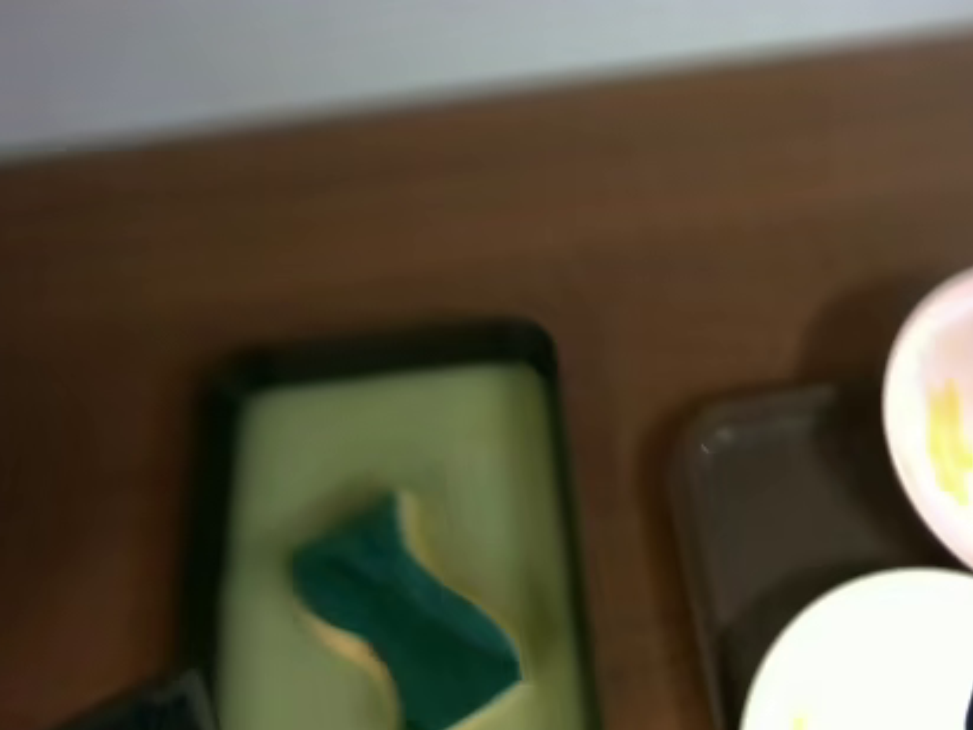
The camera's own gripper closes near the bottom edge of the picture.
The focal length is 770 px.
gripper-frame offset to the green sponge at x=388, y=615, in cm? 9.7 left, 16.3 down, 21.1 forward
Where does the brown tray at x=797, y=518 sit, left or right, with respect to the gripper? right
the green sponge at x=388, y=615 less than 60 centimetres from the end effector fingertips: Yes.
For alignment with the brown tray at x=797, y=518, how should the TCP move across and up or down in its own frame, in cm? 10.6 right, 15.0 down
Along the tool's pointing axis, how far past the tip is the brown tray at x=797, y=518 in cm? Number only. 27.3
